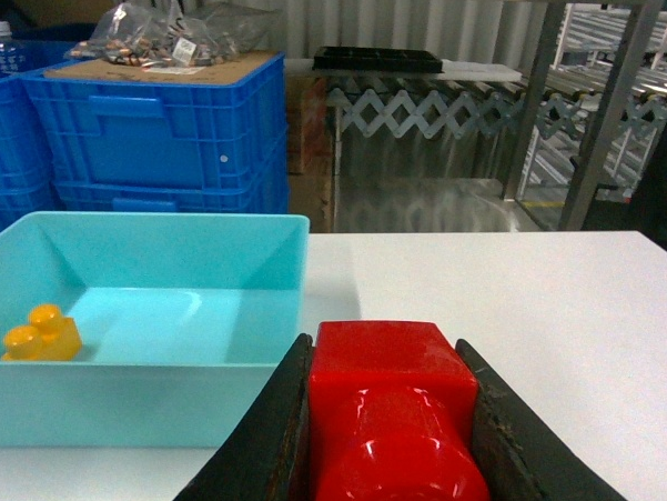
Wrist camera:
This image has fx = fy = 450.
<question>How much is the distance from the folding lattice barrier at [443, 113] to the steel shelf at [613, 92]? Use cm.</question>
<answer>The distance is about 66.0 cm.</answer>
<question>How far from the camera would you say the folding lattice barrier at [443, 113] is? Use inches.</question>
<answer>The camera is 61.0 in from the folding lattice barrier at [443, 113].</answer>
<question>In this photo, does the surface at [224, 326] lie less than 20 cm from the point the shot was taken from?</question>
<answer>nope</answer>
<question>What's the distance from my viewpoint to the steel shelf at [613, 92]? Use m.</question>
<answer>The steel shelf at [613, 92] sits about 0.939 m away.</answer>
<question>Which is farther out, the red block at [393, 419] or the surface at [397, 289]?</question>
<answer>The farther one is the surface at [397, 289].</answer>
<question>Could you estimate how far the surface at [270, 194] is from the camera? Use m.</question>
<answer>The surface at [270, 194] sits about 0.887 m away.</answer>
